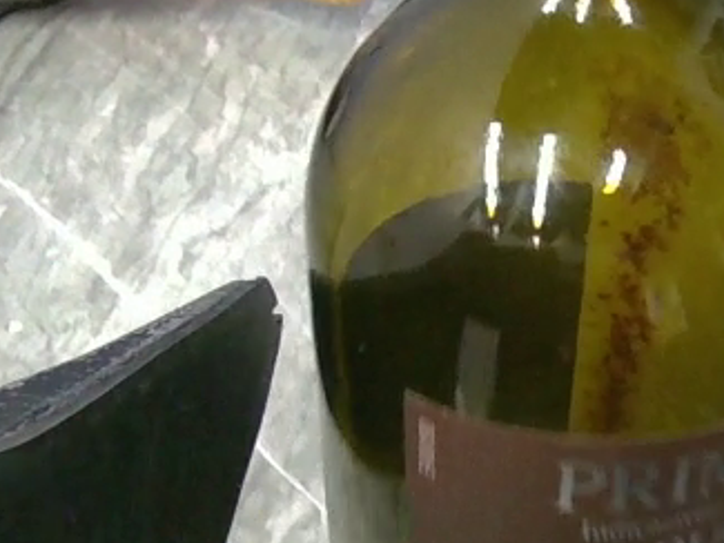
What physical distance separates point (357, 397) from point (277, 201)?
25.3 centimetres

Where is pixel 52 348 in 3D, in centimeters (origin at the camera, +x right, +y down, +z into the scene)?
(-10.1, 2.5, 36.2)

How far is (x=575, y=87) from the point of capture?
9.6cm

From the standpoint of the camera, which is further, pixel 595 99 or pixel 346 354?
pixel 346 354

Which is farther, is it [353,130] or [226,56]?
[226,56]

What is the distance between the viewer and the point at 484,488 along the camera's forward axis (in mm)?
113

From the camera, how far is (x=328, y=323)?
12.7 centimetres

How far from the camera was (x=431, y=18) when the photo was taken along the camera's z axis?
0.109 meters

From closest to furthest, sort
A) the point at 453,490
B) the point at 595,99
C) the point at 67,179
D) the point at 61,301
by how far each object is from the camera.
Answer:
the point at 595,99
the point at 453,490
the point at 61,301
the point at 67,179

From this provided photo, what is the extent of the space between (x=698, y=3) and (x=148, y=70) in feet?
1.176

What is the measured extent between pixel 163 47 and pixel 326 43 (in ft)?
0.234

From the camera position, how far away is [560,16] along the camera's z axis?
97mm

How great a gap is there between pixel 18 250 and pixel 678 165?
0.334 meters

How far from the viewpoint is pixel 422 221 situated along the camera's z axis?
0.104 meters

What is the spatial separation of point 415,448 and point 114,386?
0.110 feet

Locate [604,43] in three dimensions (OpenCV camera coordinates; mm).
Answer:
(25, -23, 95)

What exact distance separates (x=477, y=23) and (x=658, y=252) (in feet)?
0.103

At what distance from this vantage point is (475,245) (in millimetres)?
100

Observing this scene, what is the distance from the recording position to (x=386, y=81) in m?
0.110

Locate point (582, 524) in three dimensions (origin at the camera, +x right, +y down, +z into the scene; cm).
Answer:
(2.5, 2.9, 11.0)

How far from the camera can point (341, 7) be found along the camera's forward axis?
421 millimetres

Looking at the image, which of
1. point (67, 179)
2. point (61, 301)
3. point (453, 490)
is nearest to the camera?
point (453, 490)
